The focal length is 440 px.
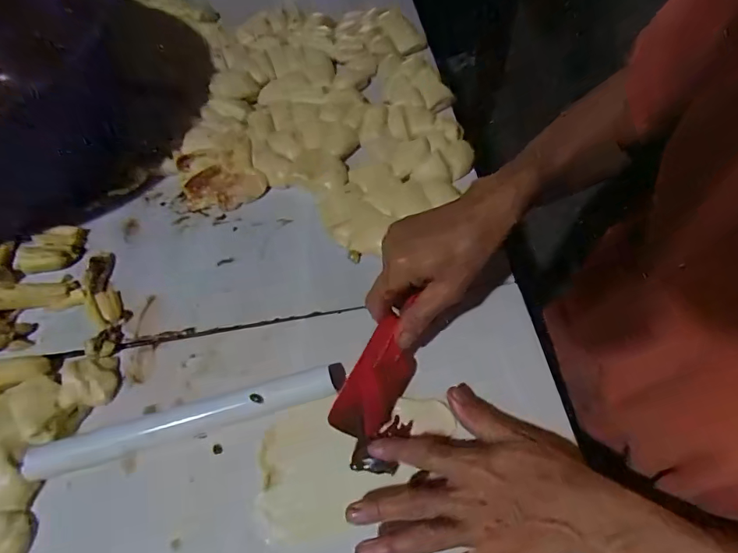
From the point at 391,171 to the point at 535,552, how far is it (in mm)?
391

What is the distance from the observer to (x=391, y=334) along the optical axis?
1.156 feet

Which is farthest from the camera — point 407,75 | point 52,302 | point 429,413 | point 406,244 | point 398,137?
point 407,75

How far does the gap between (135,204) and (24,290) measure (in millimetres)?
133

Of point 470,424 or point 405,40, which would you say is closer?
point 470,424

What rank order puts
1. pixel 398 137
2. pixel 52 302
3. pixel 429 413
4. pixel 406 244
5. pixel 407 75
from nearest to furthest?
1. pixel 406 244
2. pixel 429 413
3. pixel 52 302
4. pixel 398 137
5. pixel 407 75

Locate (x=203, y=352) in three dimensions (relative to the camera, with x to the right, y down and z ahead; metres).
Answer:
(-0.149, 0.069, 0.421)

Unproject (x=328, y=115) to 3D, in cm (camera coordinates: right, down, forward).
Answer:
(-4.8, -20.0, 55.5)

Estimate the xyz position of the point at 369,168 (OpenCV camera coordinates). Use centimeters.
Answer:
(0.2, -12.5, 51.0)

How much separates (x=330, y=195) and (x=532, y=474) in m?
0.337

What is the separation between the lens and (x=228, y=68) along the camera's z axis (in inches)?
24.47

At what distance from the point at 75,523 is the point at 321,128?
449 millimetres

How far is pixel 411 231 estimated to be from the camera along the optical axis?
33.6cm

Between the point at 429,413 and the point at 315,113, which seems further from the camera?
the point at 315,113

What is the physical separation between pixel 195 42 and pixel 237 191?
25.6 centimetres

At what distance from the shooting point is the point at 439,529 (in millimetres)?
293

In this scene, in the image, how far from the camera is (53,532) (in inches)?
14.73

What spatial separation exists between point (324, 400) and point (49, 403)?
217 millimetres

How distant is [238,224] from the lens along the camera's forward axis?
50.0 centimetres

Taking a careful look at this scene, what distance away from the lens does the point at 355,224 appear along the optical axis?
0.473 metres

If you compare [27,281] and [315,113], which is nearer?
[27,281]

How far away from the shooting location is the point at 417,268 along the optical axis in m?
0.326

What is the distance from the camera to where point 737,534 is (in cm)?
24.9
